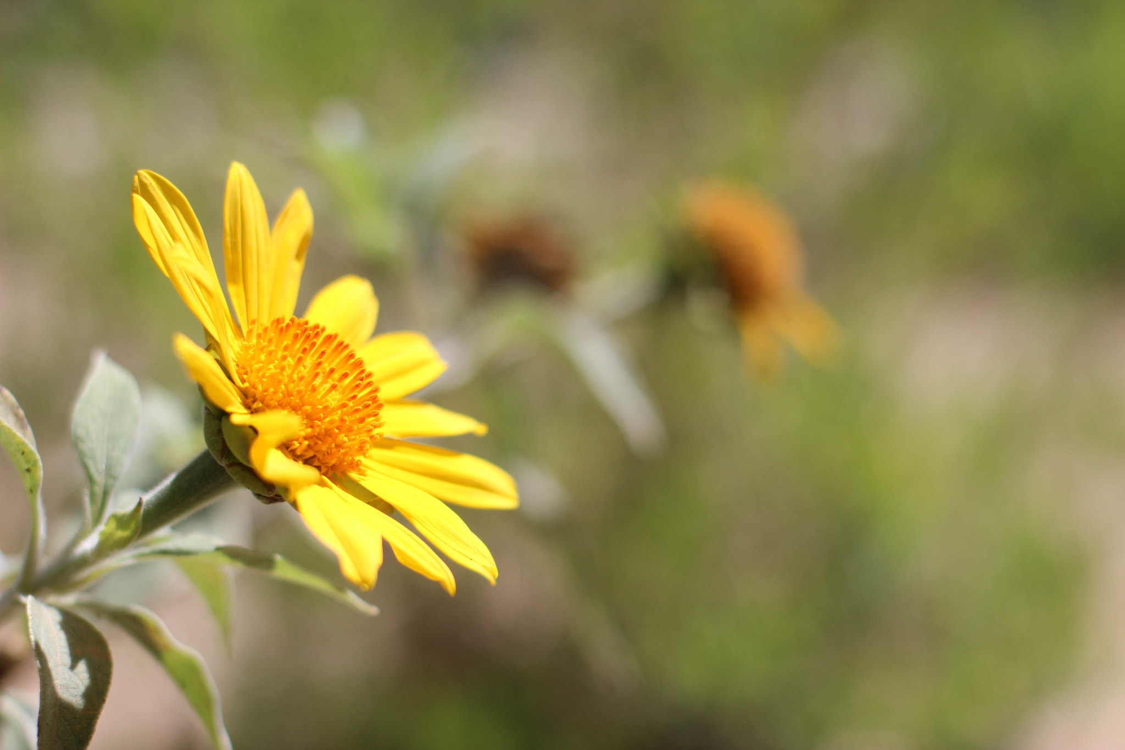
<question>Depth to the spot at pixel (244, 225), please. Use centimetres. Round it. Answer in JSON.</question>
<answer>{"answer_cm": 15}</answer>
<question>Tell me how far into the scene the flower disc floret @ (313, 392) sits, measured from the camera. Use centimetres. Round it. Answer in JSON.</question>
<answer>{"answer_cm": 15}</answer>
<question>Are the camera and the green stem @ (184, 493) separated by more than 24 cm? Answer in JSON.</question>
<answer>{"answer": false}</answer>
